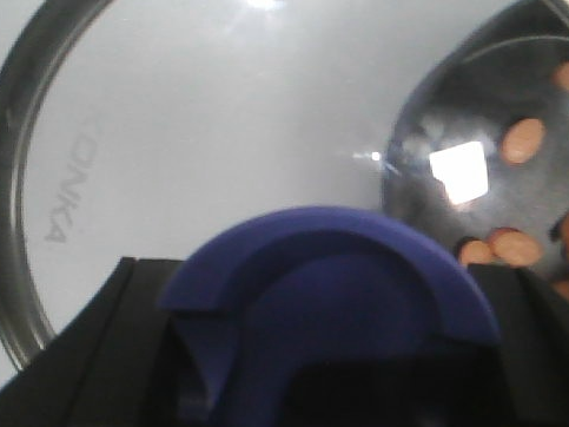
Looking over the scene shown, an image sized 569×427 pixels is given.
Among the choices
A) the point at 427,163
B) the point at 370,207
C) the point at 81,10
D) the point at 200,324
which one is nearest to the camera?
the point at 200,324

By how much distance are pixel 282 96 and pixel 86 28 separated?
14.5 cm

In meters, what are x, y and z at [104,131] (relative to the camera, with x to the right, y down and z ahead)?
(-0.093, -0.042, 0.304)

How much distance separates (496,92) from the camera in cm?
26.8

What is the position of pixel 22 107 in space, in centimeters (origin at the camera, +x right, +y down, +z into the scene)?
(-7.1, -2.9, 16.2)

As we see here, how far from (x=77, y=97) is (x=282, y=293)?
0.780 ft

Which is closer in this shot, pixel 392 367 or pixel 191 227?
pixel 392 367

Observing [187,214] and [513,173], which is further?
[187,214]

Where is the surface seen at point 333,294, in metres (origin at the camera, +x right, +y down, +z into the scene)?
(0.009, 0.014, 0.100)

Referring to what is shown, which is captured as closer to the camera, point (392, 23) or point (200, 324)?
point (200, 324)

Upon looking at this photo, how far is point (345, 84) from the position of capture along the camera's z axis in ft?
0.964

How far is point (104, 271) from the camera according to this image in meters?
0.301

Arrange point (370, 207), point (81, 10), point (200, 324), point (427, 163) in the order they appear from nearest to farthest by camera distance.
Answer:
point (200, 324) < point (81, 10) < point (427, 163) < point (370, 207)

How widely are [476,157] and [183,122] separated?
5.89 inches

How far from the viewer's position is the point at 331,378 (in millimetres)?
103

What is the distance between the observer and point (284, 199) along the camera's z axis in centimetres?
30.5

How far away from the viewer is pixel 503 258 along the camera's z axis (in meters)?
0.292

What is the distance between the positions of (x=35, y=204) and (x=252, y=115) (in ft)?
0.380

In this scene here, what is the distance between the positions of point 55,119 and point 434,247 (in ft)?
0.853

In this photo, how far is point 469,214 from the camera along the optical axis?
282mm

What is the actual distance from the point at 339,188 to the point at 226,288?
214 mm

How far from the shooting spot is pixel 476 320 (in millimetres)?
92

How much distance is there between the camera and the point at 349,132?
298mm
